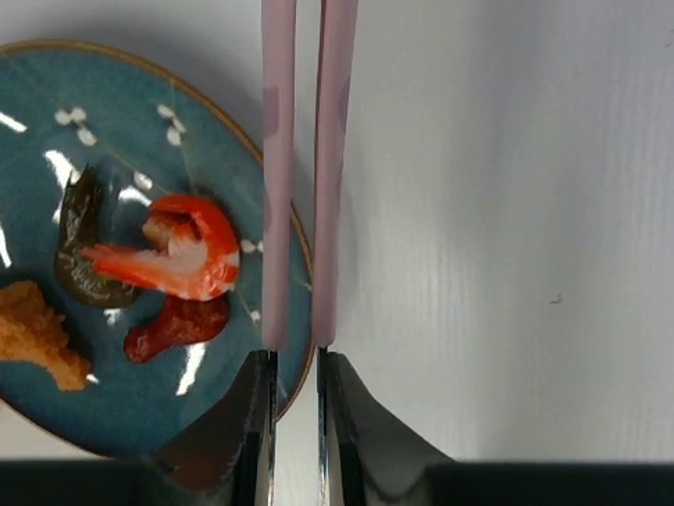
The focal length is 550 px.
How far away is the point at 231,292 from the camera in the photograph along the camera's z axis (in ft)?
0.845

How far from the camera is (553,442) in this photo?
27.0cm

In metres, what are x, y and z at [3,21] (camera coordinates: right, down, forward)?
(-0.149, -0.103, 0.240)

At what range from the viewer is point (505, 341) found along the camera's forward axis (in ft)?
0.835

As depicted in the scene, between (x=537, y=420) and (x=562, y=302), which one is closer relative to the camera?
(x=562, y=302)

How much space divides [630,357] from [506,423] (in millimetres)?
65

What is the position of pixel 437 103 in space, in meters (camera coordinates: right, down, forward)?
(0.039, -0.059, 0.222)

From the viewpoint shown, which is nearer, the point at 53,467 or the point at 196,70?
the point at 53,467

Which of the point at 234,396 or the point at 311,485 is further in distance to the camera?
the point at 311,485

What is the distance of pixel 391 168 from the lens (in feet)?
0.770

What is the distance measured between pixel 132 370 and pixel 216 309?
7.6cm

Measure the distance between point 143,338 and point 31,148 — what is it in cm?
10.3

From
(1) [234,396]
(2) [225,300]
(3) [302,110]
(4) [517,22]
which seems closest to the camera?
(1) [234,396]

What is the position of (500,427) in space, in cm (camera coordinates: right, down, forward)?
(8.2, 8.8, 27.3)

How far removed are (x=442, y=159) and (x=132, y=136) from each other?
132 mm

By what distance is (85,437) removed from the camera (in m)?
0.290

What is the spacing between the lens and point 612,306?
0.240 m

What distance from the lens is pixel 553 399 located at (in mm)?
262

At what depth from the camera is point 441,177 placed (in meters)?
0.232

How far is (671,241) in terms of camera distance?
22.6 cm

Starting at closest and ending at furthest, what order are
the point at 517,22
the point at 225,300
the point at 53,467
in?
the point at 53,467, the point at 517,22, the point at 225,300

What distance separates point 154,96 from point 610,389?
239 mm
